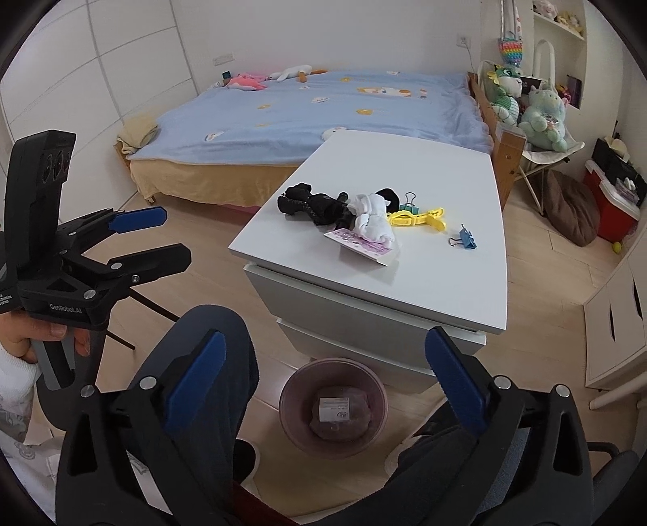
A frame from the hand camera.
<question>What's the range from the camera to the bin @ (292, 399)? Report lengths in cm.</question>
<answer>47.7 cm</answer>
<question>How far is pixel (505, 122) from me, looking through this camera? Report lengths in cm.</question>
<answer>75.0 cm</answer>
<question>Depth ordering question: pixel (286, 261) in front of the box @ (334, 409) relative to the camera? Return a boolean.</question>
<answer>True</answer>
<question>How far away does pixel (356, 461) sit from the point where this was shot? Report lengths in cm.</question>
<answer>48.5 cm</answer>
